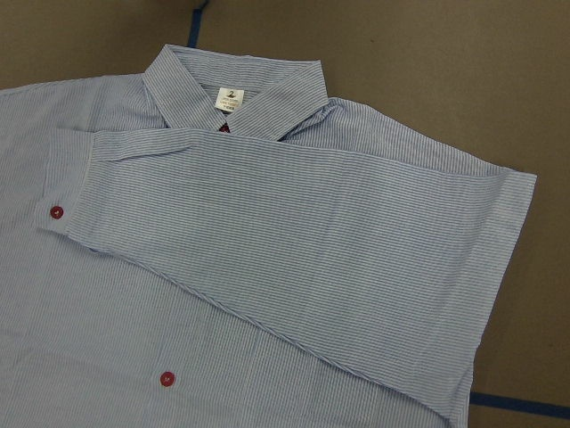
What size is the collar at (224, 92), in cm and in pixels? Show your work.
True size ≈ 18.6 cm
Opposite edges: (145, 84), (326, 103)
Apparent size = sqrt((326 - 145)^2 + (103 - 84)^2) = 182 px
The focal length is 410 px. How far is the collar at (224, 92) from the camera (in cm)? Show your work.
Depth = focal length * true size / apparent size = 410 * 18.6 / 182 = 41.9 cm
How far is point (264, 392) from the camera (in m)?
0.35
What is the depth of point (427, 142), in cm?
38.6
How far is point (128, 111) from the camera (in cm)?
42.3
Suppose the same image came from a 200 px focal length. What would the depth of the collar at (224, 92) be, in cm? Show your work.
Depth = focal length * true size / apparent size = 200 * 18.6 / 182 = 20.4 cm
